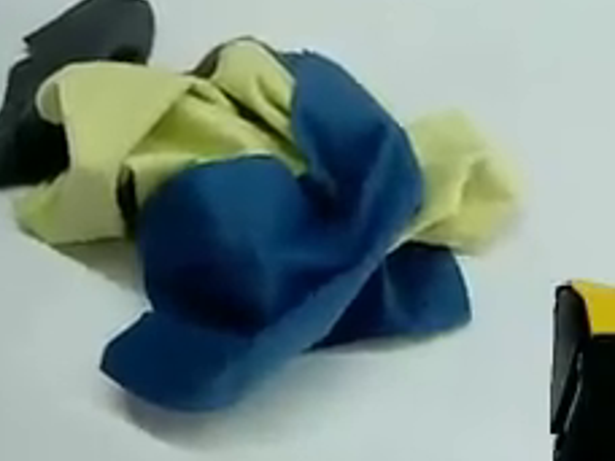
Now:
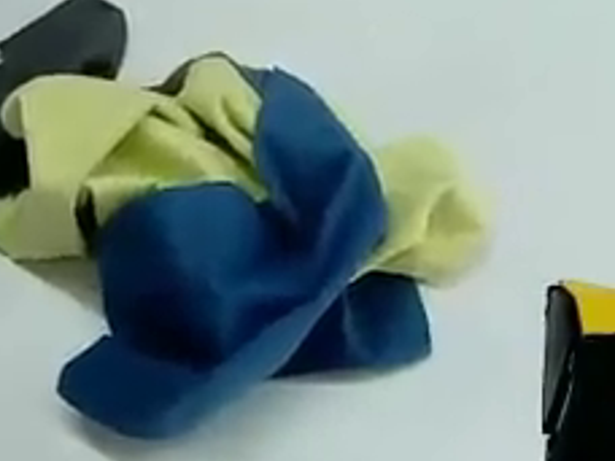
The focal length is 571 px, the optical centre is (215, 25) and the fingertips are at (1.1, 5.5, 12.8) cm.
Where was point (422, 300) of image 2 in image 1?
[459, 268]
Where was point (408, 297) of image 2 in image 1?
[445, 266]
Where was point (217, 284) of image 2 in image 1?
[260, 253]
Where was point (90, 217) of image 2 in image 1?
[130, 195]
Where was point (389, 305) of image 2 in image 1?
[427, 274]
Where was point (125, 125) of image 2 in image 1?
[163, 105]
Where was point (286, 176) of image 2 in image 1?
[324, 149]
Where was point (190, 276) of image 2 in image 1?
[232, 247]
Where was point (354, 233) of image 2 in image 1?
[392, 203]
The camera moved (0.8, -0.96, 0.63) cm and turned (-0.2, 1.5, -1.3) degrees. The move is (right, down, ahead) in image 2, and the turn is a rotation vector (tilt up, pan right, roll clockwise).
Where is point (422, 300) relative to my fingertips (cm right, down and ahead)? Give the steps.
Same point in image 1: (459, 268)
Lens distortion: too large to triangulate
Depth by eye ≈ 19.7 cm
Right of the camera ≈ 8.2 cm
Down from the camera ≈ 10.9 cm
From the fingertips = (right, down, depth) − fingertips = (8.2, 10.9, 19.7) − (1.1, 5.5, 12.8) = (7.1, 5.4, 6.9) cm
Between the fingers? no
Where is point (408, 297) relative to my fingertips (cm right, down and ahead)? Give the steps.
Same point in image 1: (445, 266)
Lens distortion: too large to triangulate
Depth by eye ≈ 19.9 cm
Right of the camera ≈ 7.7 cm
Down from the camera ≈ 10.9 cm
From the fingertips = (right, down, depth) − fingertips = (7.7, 10.9, 19.9) − (1.1, 5.5, 12.8) = (6.6, 5.4, 7.1) cm
Between the fingers? no
